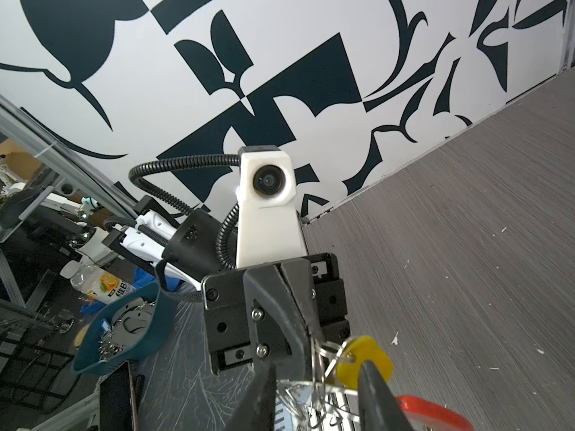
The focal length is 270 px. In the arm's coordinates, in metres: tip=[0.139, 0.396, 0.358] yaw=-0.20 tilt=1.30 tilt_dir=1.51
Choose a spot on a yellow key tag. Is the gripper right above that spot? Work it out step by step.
Yellow key tag: pixel (364, 349)
Spot straight below the gripper: (350, 399)
Offset right in the picture ≈ 0.009 m
Offset up in the picture ≈ 0.018 m
Picture right, in the arm's axes = (cos(yaw), sin(yaw)) = (cos(-0.20), sin(-0.20)) = (0.980, -0.199)
Picture up, in the arm's axes = (-sin(yaw), cos(yaw)) = (0.199, 0.980)
Move = offset right × picture right + offset up × picture up = 0.009 × (0.980, -0.199) + 0.018 × (0.199, 0.980) = (0.012, 0.016) m
Goal = tip + move = (0.139, 0.396) + (0.012, 0.016) = (0.151, 0.412) m
Length of the move = √(0.012² + 0.016²) = 0.02000 m
Lined up (within 0.02 m)? 0.02000 ≥ 0.02, so no
